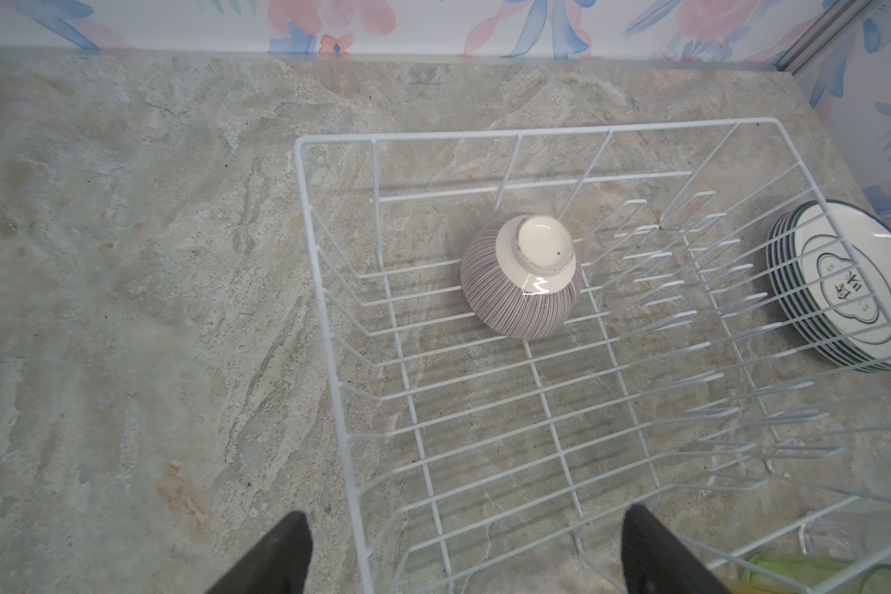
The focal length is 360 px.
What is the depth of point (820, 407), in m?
0.399
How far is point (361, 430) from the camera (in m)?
0.289
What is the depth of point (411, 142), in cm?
38.8
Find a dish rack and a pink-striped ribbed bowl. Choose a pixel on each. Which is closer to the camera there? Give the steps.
Dish rack: pixel (674, 406), depth ~ 35.9 cm
Pink-striped ribbed bowl: pixel (522, 307), depth ~ 28.5 cm
Depths: 28.5 < 35.9
Closer to the camera: pink-striped ribbed bowl
